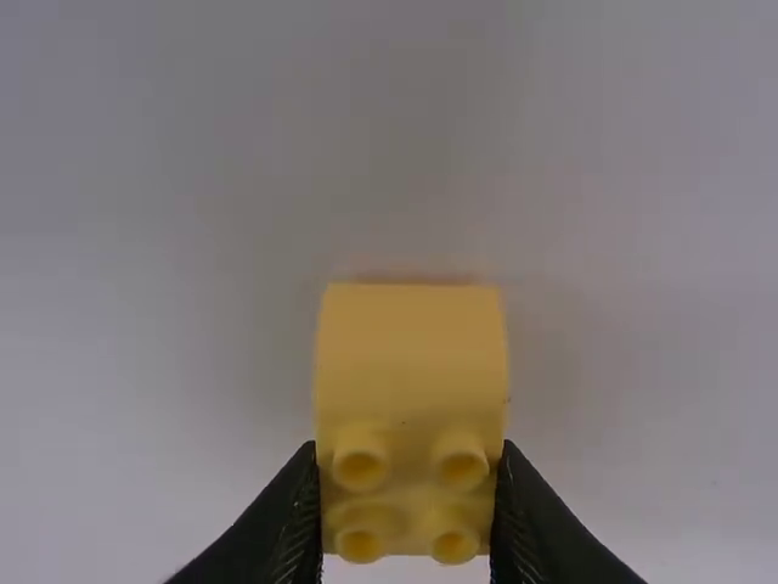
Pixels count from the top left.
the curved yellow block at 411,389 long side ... 5.0 centimetres
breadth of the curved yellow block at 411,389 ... 3.2 centimetres
